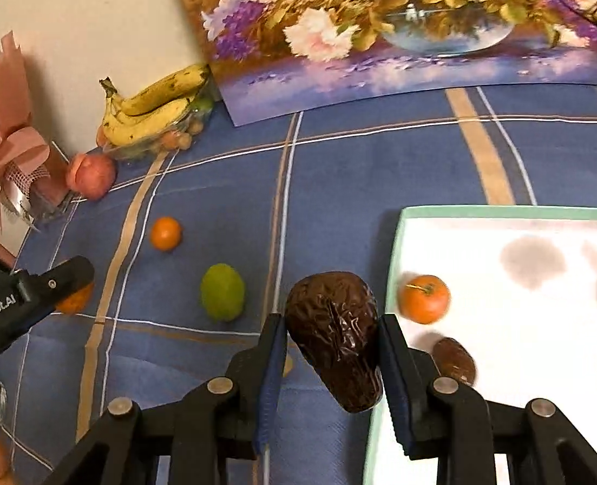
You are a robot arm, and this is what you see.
front-most of the spot at (224, 333), the spot at (595, 349): The spot at (595, 349).
front-most of the spot at (343, 441), the spot at (175, 86): The spot at (343, 441).
front-most of the spot at (531, 66), the spot at (421, 334): The spot at (421, 334).
point-to-point distance the spot at (343, 441)–the spot at (421, 334): 4 inches.
the spot at (570, 66) range from camera: 11 inches.
the spot at (224, 333) ↔ the spot at (570, 66) distance: 21 inches.
true distance the spot at (595, 349) to the spot at (531, 66): 14 inches.
